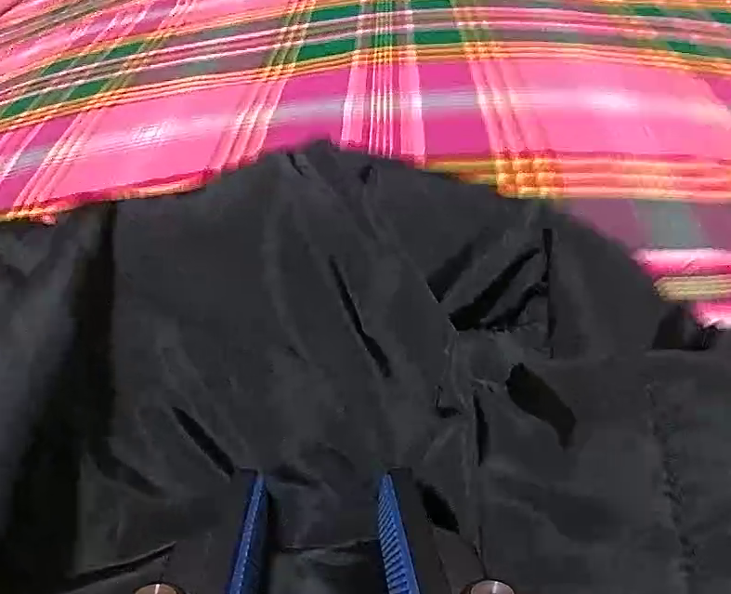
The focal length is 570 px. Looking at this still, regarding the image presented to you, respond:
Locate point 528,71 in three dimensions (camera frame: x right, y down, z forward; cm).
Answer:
(10.1, -13.8, 32.0)

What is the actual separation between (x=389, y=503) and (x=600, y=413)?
51 mm

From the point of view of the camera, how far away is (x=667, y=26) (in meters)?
0.36

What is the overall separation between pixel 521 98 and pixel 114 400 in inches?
10.42

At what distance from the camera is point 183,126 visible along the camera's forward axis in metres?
0.32

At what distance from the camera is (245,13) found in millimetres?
458

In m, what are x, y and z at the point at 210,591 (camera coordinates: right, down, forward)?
(-0.022, 0.042, 0.072)

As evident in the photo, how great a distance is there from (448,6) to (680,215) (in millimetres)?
272

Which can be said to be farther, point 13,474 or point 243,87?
point 243,87

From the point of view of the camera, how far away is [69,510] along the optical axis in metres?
0.11

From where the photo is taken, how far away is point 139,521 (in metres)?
0.11

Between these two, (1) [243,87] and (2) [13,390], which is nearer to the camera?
(2) [13,390]

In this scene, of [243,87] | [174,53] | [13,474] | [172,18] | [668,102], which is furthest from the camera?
[172,18]

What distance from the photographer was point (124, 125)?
0.34m

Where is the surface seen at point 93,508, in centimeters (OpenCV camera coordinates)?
(-6.2, 4.8, 11.3)

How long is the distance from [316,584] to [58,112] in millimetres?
414

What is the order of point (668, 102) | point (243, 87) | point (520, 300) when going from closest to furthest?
point (520, 300)
point (668, 102)
point (243, 87)

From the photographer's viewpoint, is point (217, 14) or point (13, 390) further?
point (217, 14)

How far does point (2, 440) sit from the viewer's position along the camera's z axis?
0.348 feet

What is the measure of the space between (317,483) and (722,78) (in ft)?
1.19

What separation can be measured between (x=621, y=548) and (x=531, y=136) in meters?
0.22

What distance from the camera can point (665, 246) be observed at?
0.708ft

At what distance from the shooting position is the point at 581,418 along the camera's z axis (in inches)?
4.56
